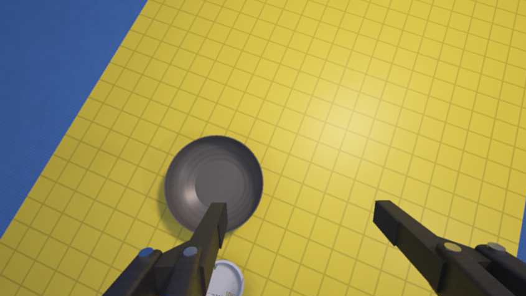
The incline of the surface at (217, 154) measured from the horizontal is 28°.
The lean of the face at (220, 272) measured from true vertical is 90°.
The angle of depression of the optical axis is 77°.
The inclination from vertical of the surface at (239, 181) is 90°.
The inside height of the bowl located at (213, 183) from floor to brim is 3.0 centimeters.
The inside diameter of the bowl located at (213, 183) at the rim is 11.1 centimeters.
